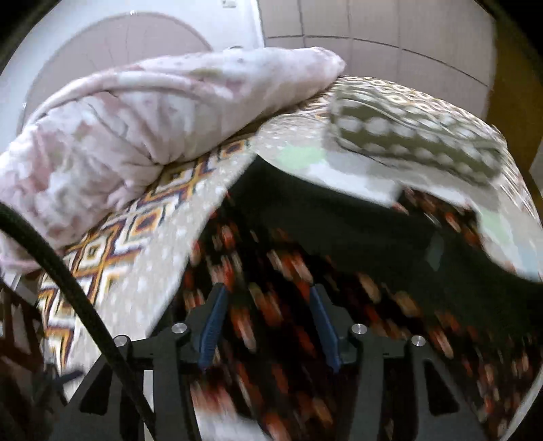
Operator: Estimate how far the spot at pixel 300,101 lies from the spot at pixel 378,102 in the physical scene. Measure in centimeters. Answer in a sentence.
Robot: The spot at pixel 378,102 and the spot at pixel 300,101 are 36.9 centimetres apart.
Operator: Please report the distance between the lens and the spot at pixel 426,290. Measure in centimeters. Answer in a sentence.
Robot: Seen from the camera, the spot at pixel 426,290 lies at a depth of 16.6 centimetres.
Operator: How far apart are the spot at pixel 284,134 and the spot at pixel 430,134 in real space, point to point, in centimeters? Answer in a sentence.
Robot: A string stretched from the spot at pixel 284,134 to the spot at pixel 430,134 would measure 31.2 centimetres.
